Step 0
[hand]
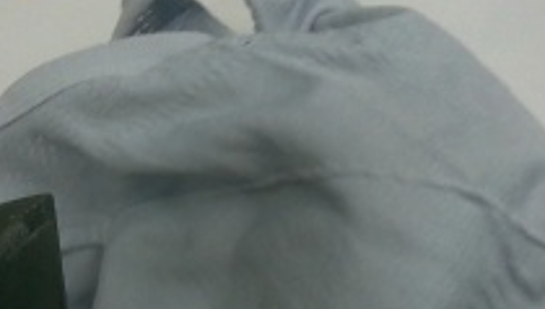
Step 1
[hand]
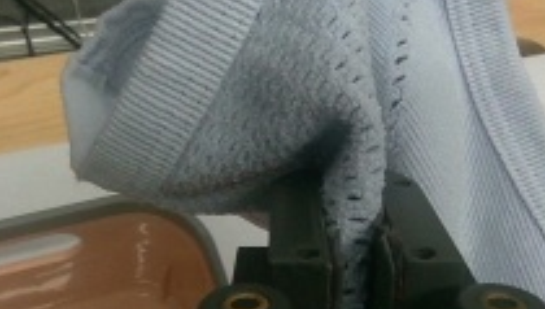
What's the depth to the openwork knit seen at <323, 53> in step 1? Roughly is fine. About 92 millimeters
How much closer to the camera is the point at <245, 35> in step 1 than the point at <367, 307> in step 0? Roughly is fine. 25 millimeters
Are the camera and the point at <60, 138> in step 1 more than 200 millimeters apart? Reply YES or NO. YES
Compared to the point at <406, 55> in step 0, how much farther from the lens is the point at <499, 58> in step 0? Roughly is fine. About 168 millimeters
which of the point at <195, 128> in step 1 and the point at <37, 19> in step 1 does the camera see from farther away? The point at <37, 19> in step 1
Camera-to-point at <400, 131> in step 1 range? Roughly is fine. About 118 millimeters
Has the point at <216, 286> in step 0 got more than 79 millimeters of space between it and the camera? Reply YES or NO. YES
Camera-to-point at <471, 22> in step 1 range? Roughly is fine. About 141 millimeters
